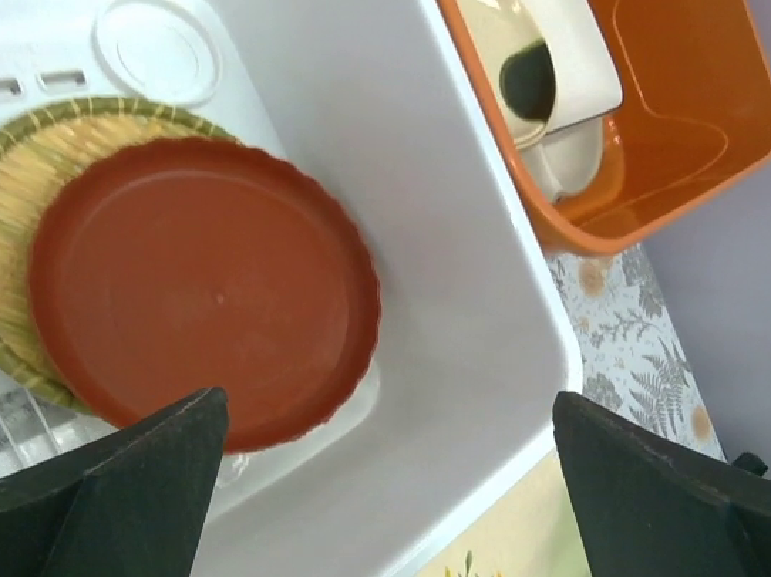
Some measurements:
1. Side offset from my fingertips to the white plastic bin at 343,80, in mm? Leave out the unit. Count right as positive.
-28
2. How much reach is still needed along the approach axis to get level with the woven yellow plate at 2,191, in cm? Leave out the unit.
13.7
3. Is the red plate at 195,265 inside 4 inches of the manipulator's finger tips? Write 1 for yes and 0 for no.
0
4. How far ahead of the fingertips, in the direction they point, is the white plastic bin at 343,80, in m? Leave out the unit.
0.220
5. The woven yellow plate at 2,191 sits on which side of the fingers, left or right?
left
